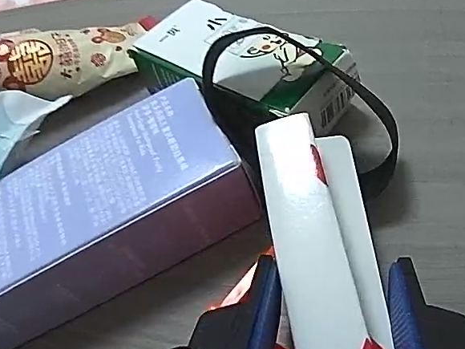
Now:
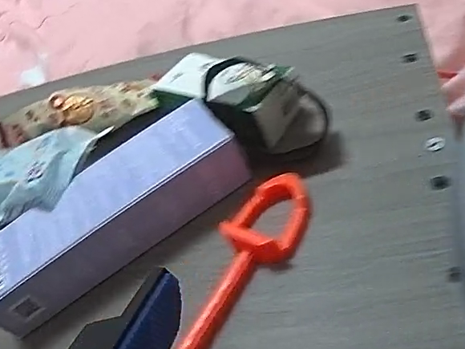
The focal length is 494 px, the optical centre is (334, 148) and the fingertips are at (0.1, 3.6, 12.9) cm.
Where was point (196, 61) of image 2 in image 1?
[203, 13]
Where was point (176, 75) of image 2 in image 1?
[171, 31]
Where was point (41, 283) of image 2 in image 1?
out of view
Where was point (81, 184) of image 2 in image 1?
[7, 197]
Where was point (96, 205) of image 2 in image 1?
[21, 243]
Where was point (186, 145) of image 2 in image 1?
[164, 163]
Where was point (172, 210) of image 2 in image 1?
[132, 261]
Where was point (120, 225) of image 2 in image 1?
[55, 278]
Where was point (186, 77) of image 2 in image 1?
[184, 37]
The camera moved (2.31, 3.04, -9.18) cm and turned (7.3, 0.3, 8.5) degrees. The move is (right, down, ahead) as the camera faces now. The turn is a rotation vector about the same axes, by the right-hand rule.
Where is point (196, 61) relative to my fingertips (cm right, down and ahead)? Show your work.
Same point in image 1: (203, 13)
Lens distortion: noticeable, but triangulation still works here
Corrected for the turn = (203, 13) rotated by (-7.3, -0.3, -8.5) degrees = (190, 99)
Disparity in y = 99 − 61 = 38 px
Pixels from centre = 99 − 148 = -49 px
Depth = (focal length × move down − pixels from centre × move ahead) ÷ disparity = (494 × 3.04 − (-49) × (-9.18)) ÷ 38 = (1501.76 − 449.82) ÷ 38 = 1051.94 ÷ 38 = 27.7 cm
Right of the camera ≈ -8.0 cm
Down from the camera ≈ -5.0 cm
From the fingertips = (right, down, depth) − fingertips = (-8.0, -5.0, 27.7) − (0.1, 3.6, 12.9) = (-8.1, -8.6, 14.8) cm
Between the fingers? no
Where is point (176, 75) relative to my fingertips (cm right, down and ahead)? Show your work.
Same point in image 1: (171, 31)
Lens distortion: noticeable, but triangulation still works here
Corrected for the turn = (171, 31) rotated by (-7.3, -0.3, -8.5) degrees = (161, 120)
Disparity in y = 120 − 75 = 45 px
Pixels from centre = 120 − 148 = -28 px
Depth = (focal length × move down − pixels from centre × move ahead) ÷ disparity = (494 × 3.04 − (-28) × (-9.18)) ÷ 45 = (1501.76 − 257.04) ÷ 45 = 1244.72 ÷ 45 = 27.7 cm
Right of the camera ≈ -9.2 cm
Down from the camera ≈ -4.2 cm
From the fingertips = (right, down, depth) − fingertips = (-9.2, -4.2, 27.7) − (0.1, 3.6, 12.9) = (-9.3, -7.8, 14.8) cm
Between the fingers? no
